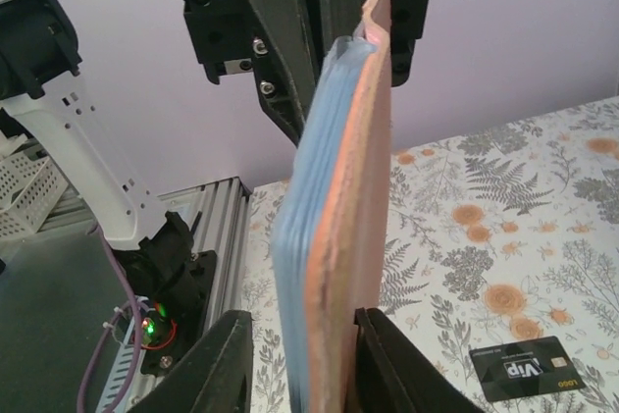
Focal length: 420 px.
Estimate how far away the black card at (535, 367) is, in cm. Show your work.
True size ≈ 8.5 cm
Opposite edges: (478, 377), (571, 361)
Size in pixels = √((571 − 478)² + (377 − 361)²) = 94 px
Distance = focal length × true size / size in pixels = 420 × 8.5 / 94 = 38.0 cm
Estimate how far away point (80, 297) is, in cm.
66.5
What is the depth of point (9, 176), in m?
1.060
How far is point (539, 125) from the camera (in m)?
0.697
